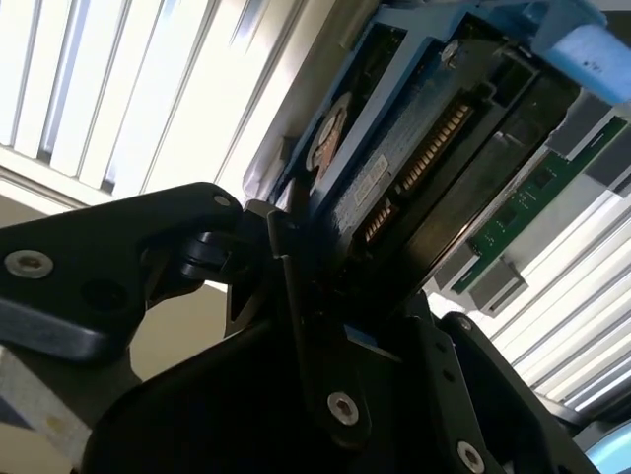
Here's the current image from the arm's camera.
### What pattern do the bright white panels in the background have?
Stripes

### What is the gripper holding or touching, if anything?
A drive-like part in a blue frame

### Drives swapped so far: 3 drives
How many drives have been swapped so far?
So far, 3 drives have been swapped.

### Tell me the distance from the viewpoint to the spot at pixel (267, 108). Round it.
About 23 centimetres.

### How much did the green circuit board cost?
Can't tell from the photo

